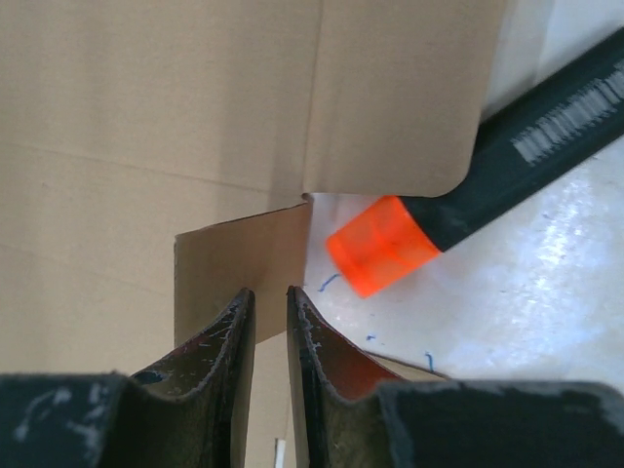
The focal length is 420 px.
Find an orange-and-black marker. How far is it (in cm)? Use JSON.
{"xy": [604, 93], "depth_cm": 11.0}
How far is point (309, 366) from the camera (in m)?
0.08
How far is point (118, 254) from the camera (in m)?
0.21
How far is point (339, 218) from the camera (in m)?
0.16
